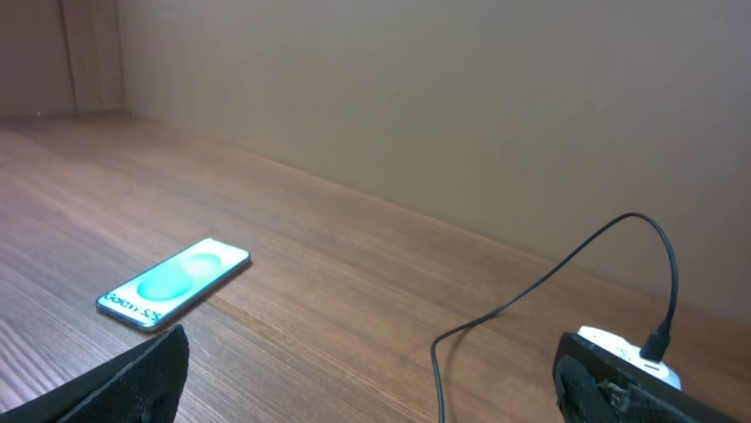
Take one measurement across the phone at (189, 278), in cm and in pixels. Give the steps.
Actual span ~ 14.4 cm
Opposite edges: (118, 319), (241, 249)
Span in the image = sqrt((241 - 118)**2 + (319 - 249)**2) = 142 px
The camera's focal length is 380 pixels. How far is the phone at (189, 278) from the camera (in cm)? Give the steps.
Distance from the camera = focal length * actual span / span in the image = 380 * 14.4 / 142 = 38.5 cm
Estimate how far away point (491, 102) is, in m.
0.562
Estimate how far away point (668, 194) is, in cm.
49.6
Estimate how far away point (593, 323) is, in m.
0.449
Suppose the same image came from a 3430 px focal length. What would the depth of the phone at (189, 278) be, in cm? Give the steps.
Distance from the camera = focal length * actual span / span in the image = 3430 * 14.4 / 142 = 347.8 cm
